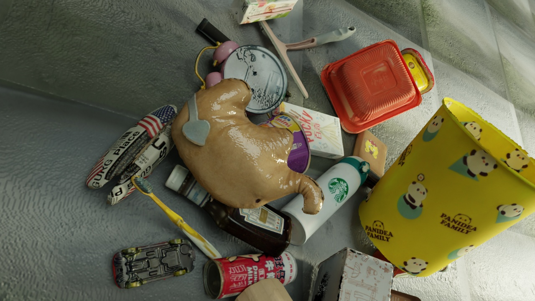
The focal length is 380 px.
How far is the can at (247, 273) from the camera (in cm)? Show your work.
Opposite edges: (203, 281), (297, 267)
Real size ≈ 13.8 cm
Size in the image = √((297 − 203)² + (281 − 267)²) = 95 px
Depth = focal length × real size / size in the image = 380 × 13.8 / 95 = 55.2 cm
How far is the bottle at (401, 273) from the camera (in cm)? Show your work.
Opposite edges: (372, 254), (446, 270)
Real size ≈ 15.3 cm
Size in the image = √((446 − 372)² + (270 − 254)²) = 76 px
Depth = focal length × real size / size in the image = 380 × 15.3 / 76 = 76.5 cm
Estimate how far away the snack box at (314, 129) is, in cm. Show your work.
Opposite edges: (271, 114), (341, 135)
Real size ≈ 14.1 cm
Size in the image = √((341 − 271)² + (135 − 114)²) = 73 px
Depth = focal length × real size / size in the image = 380 × 14.1 / 73 = 73.4 cm
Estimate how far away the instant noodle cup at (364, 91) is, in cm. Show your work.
Opposite edges: (332, 105), (409, 70)
Real size ≈ 17.9 cm
Size in the image = √((409 − 332)² + (105 − 70)²) = 85 px
Depth = focal length × real size / size in the image = 380 × 17.9 / 85 = 80.0 cm
